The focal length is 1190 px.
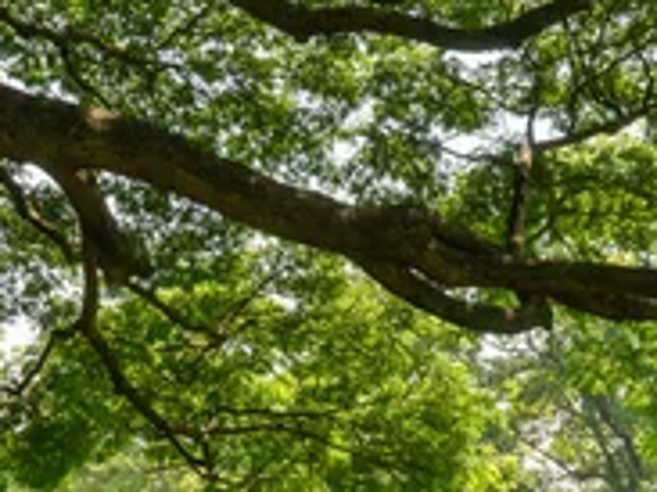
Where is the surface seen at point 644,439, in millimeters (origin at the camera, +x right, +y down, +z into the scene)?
(4065, 2500, 16642)

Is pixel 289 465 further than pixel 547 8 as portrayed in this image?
Yes

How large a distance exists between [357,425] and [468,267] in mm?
6771

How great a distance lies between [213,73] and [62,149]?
15.7ft

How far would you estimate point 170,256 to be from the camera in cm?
1251

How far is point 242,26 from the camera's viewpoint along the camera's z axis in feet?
37.1

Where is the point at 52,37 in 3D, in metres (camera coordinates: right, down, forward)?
(-2.53, -1.90, 10.56)

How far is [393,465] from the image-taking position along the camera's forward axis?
14.3 metres

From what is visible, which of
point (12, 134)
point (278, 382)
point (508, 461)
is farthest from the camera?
point (508, 461)

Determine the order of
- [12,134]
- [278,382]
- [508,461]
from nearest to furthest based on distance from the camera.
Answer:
1. [12,134]
2. [278,382]
3. [508,461]

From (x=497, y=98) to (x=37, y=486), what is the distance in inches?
257

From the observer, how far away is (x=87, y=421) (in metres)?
13.2

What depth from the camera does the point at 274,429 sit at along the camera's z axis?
43.7 feet

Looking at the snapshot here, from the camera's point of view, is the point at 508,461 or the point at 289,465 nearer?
the point at 289,465

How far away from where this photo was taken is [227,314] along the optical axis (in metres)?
12.9

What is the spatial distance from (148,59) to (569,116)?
4.17 meters

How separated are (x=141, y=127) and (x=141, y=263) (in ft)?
5.88

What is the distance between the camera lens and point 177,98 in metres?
11.6

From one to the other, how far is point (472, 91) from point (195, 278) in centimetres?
345

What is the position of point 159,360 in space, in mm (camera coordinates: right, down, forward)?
(-1869, 1248, 13042)

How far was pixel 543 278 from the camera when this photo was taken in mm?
7719

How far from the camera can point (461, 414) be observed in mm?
15343

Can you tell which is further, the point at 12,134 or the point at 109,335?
the point at 109,335
